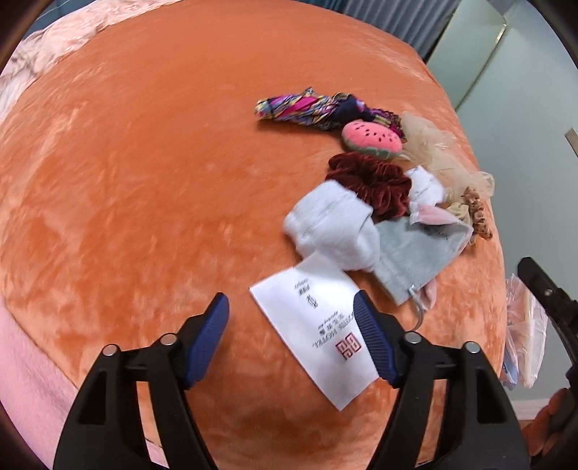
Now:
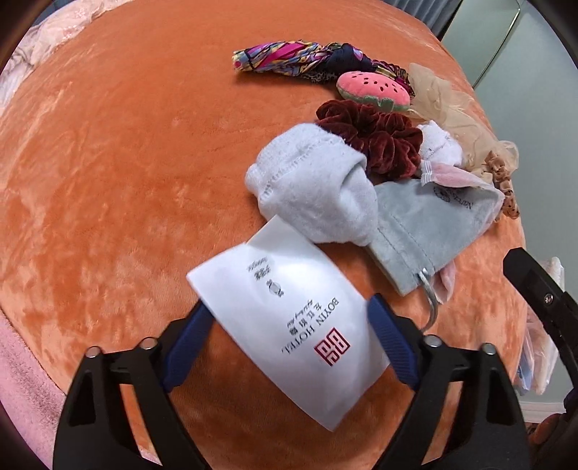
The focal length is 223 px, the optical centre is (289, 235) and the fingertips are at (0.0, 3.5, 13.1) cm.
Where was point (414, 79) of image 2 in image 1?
[406, 126]
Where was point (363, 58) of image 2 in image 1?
[364, 109]
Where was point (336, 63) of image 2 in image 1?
[342, 114]
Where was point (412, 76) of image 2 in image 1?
[404, 122]
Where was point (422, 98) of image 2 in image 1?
[412, 143]
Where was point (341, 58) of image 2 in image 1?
[347, 110]
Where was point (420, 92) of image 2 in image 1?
[410, 137]
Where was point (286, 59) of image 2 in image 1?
[302, 111]
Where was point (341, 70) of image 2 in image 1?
[345, 119]
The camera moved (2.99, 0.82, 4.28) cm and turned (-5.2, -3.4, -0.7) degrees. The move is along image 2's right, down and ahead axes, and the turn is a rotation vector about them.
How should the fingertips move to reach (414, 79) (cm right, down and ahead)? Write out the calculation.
Same point in image 1: (406, 126)
Lens distortion: too large to triangulate
Depth by eye ≈ 15.3 cm
Right of the camera ≈ 12.3 cm
Down from the camera ≈ -15.3 cm
Offset = (right, down, depth) - fingertips = (12.3, -15.3, 15.3) - (0.0, 3.5, 13.1) = (12.3, -18.8, 2.2) cm
Would the fingertips close on that exact spot? no
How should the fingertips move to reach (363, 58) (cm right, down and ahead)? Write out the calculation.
Same point in image 1: (364, 109)
Lens distortion: too large to triangulate
Depth by eye ≈ 16.1 cm
Right of the camera ≈ 7.4 cm
Down from the camera ≈ -17.7 cm
Offset = (right, down, depth) - fingertips = (7.4, -17.7, 16.1) - (0.0, 3.5, 13.1) = (7.4, -21.2, 3.0) cm
Would the fingertips close on that exact spot? no
